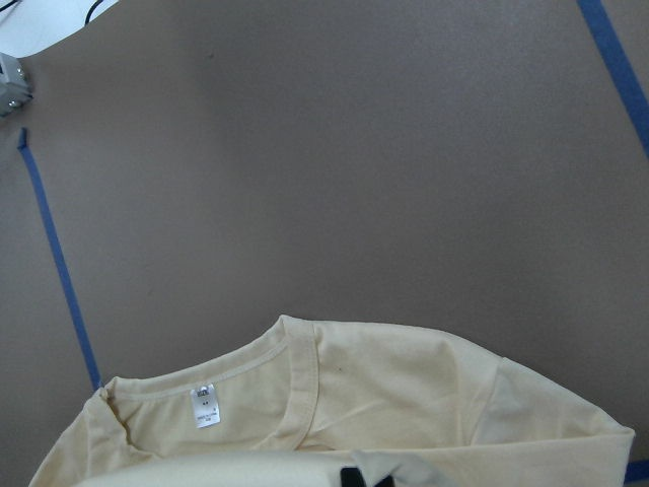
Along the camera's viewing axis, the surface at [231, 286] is 32.0 centimetres out.
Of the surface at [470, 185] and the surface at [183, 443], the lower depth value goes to the surface at [470, 185].
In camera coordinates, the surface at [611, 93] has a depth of 24.1 centimetres.
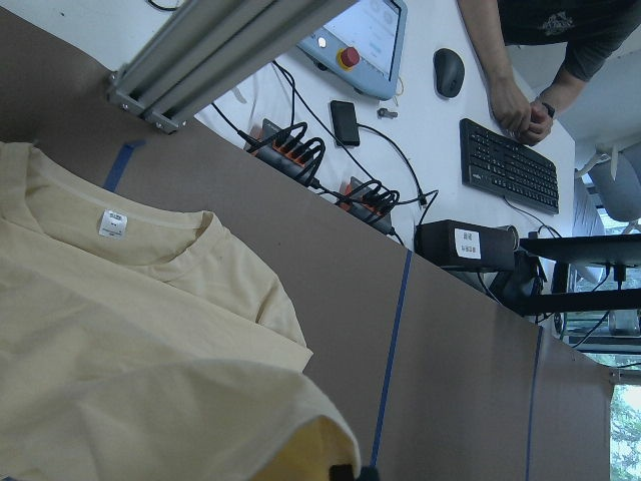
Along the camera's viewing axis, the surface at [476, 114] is 106.6 centimetres out.
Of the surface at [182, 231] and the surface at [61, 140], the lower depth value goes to the surface at [61, 140].
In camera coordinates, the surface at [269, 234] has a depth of 51.3 centimetres.
